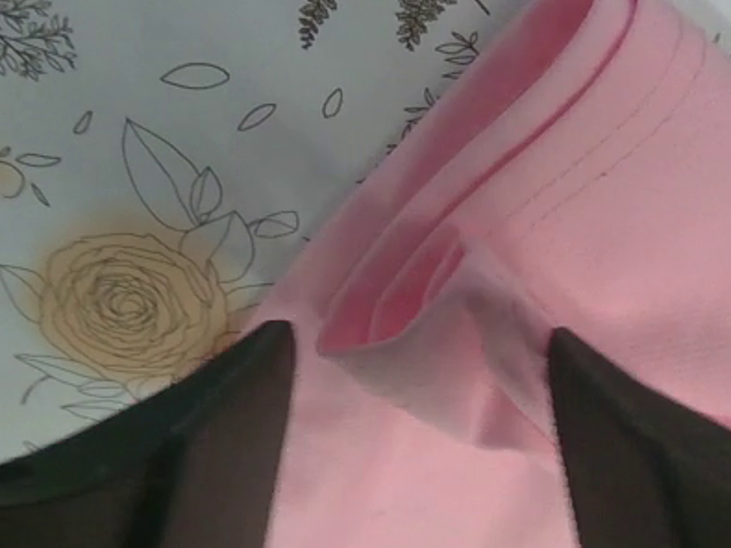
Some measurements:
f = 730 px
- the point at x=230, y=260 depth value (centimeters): 16.1
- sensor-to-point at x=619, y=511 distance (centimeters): 9.0
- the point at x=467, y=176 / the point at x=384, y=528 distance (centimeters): 11.1
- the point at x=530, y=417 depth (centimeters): 16.7
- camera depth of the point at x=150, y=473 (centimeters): 7.8
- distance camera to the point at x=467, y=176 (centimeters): 14.1
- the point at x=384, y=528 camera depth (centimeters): 20.4
